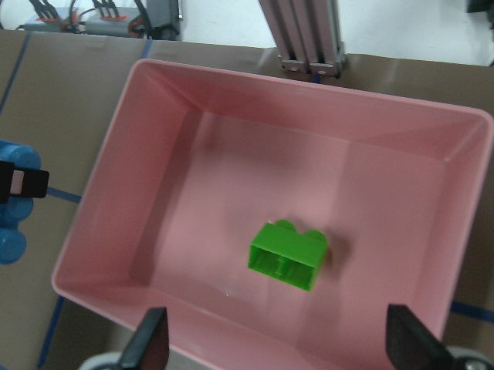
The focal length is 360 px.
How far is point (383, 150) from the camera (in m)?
0.364
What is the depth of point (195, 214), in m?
0.416
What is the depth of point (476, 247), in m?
0.325
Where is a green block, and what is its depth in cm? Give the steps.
Location: (289, 256)
Opposite edges: (254, 238), (321, 264)
Span in pixels = sqrt((321 - 254)^2 + (264 - 238)^2) = 72 px
Actual span ≈ 6.7 cm
Distance = focal length * actual span / span in pixels = 360 * 6.7 / 72 = 33.5 cm
